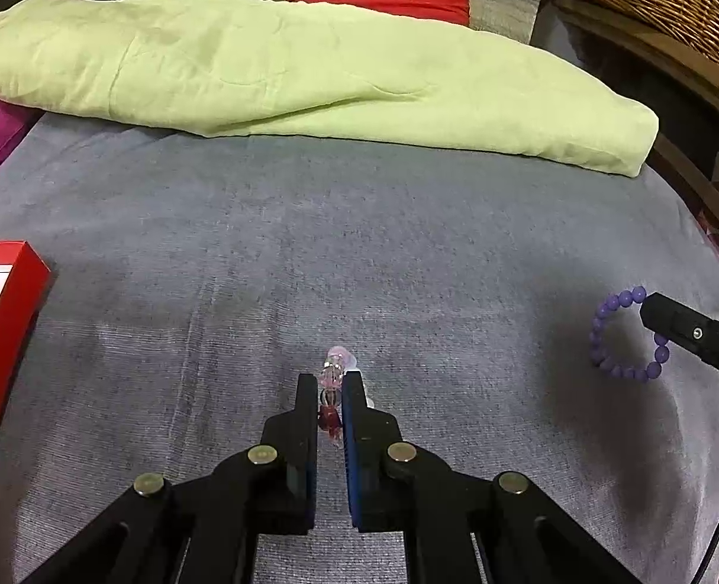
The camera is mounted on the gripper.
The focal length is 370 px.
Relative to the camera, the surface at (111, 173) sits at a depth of 251mm.
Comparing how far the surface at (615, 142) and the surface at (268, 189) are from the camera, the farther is the surface at (615, 142).
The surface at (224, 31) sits 285mm from the camera.
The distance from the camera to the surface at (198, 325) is 179mm.
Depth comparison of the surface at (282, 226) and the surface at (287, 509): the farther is the surface at (282, 226).
